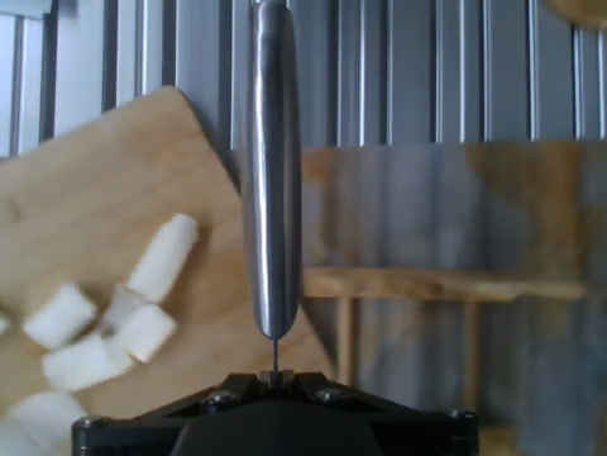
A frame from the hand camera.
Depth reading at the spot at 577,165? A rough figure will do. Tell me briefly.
Its depth is about 46 centimetres.
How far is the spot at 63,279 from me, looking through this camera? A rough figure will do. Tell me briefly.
36 centimetres from the camera.
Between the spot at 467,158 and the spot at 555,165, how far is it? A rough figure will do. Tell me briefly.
About 7 centimetres apart.
